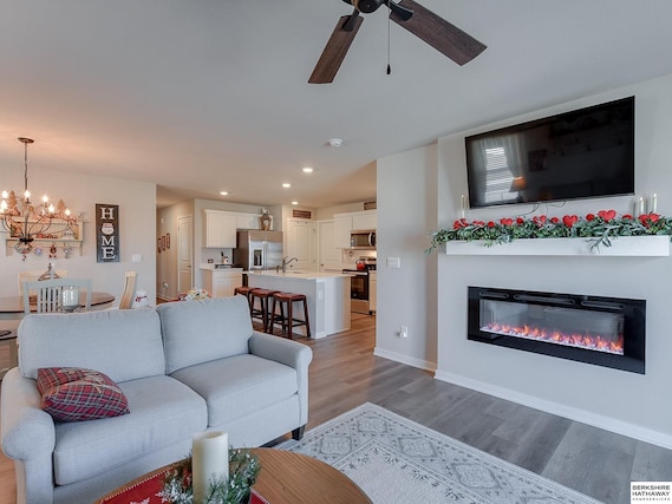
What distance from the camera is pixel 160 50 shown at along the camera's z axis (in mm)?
1965

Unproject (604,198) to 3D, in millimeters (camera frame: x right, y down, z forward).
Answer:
(1995, -394, 2490)

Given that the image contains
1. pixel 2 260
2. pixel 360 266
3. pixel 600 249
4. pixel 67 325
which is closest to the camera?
pixel 67 325

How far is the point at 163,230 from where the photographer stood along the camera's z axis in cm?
924

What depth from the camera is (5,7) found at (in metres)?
1.62

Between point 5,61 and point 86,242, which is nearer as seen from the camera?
point 5,61

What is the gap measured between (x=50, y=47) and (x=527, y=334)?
3919 millimetres

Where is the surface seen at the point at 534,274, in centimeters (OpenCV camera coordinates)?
(168, 19, 284)

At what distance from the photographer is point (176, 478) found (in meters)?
1.04

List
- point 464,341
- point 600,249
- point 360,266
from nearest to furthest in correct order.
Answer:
point 600,249
point 464,341
point 360,266

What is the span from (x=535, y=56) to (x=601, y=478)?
8.26ft

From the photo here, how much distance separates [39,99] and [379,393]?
12.0 feet

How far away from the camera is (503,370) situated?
9.88ft

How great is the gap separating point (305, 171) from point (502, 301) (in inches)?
123

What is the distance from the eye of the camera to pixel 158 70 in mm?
2188

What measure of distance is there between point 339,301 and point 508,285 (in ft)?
9.23

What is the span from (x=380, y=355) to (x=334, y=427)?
70.8 inches

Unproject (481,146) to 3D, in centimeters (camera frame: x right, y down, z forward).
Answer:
(130, -94, 300)

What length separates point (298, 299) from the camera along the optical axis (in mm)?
4909

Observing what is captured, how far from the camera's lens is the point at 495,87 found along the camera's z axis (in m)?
2.42

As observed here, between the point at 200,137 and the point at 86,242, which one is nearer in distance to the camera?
the point at 200,137

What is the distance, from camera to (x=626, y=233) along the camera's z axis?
224 centimetres

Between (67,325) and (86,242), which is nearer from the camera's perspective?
(67,325)
